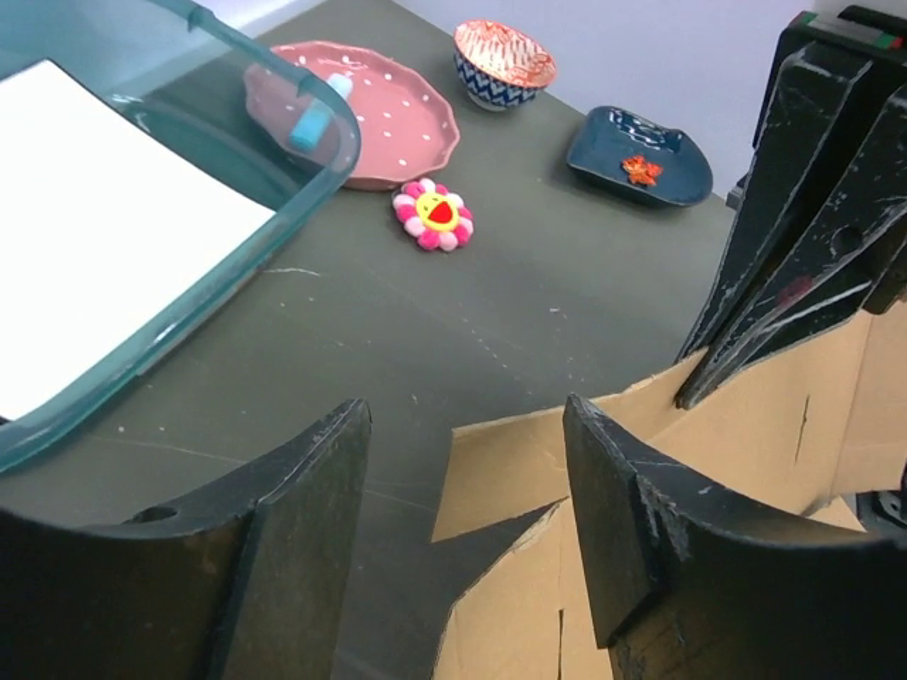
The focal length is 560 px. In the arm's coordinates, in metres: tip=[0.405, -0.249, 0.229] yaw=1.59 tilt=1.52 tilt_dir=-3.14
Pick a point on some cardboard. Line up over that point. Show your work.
Cardboard: pixel (804, 431)
Where the gripper would land: (453, 430)
Error right in the picture: about 0.278 m
Error up in the picture: about 0.104 m
Picture right, in the arm's axes = (cos(yaw), sin(yaw)) = (cos(1.59), sin(1.59)) = (-0.019, 1.000)
Picture up, in the arm's axes = (-sin(yaw), cos(yaw)) = (-1.000, -0.019)
Move = error right * picture right + error up * picture up = 0.278 * (-0.019, 1.000) + 0.104 * (-1.000, -0.019) = (-0.109, 0.276) m
Goal = tip + move = (0.405, -0.249) + (-0.109, 0.276) = (0.296, 0.027) m
Distance to move = sqrt((-0.109)^2 + 0.276^2) = 0.297 m
Lined up before the move (within 0.02 m)? 0.297 >= 0.02, so no
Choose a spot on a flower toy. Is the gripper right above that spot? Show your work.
Flower toy: pixel (432, 213)
Where the gripper would land: (453, 430)
Error right in the picture: about 0.023 m (measured in the arm's xy plane; from this camera angle, the point appears left of the landing spot)
Error up in the picture: about 0.297 m
Picture right, in the arm's axes = (cos(yaw), sin(yaw)) = (cos(1.59), sin(1.59)) = (-0.019, 1.000)
Picture up, in the arm's axes = (-sin(yaw), cos(yaw)) = (-1.000, -0.019)
Move = error right * picture right + error up * picture up = 0.023 * (-0.019, 1.000) + 0.297 * (-1.000, -0.019) = (-0.297, 0.017) m
Goal = tip + move = (0.405, -0.249) + (-0.297, 0.017) = (0.108, -0.232) m
Distance to move = sqrt((-0.297)^2 + 0.017^2) = 0.297 m
Lined up (within 0.02 m)? 0.297 >= 0.02, so no
